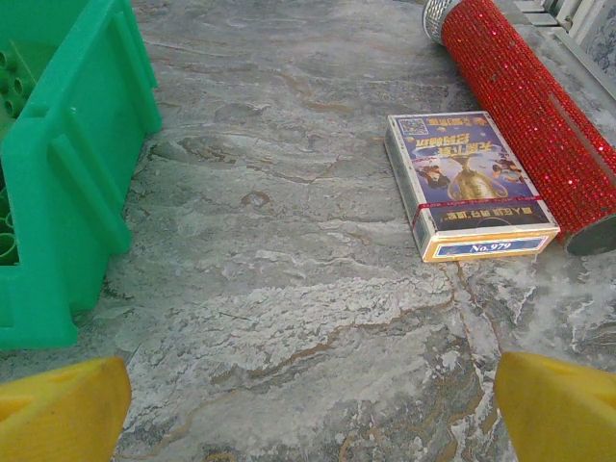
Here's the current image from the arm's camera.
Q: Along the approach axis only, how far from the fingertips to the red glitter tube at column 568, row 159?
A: 3.9 inches
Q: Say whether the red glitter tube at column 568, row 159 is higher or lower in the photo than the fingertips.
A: Higher
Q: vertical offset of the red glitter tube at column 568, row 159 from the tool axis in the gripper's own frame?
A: 1.1 inches up
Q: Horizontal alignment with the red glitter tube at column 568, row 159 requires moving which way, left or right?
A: Right
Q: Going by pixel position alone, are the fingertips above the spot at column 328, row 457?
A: Yes
